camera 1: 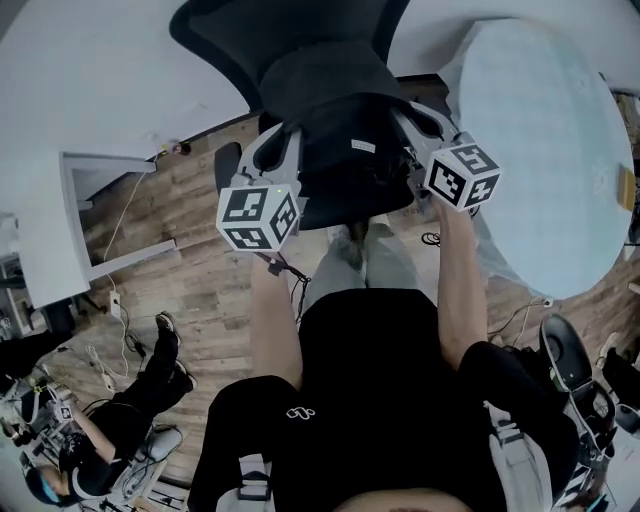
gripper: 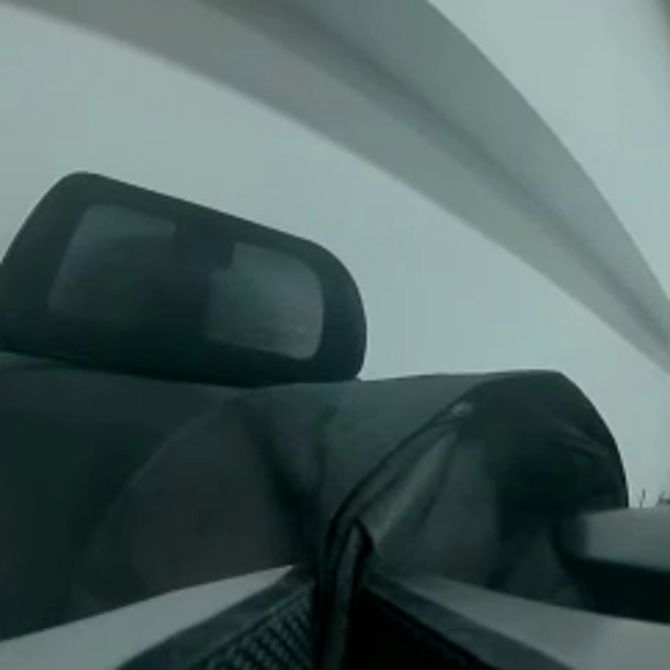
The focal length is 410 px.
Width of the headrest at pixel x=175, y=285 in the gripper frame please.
Looks like 7.0 inches.
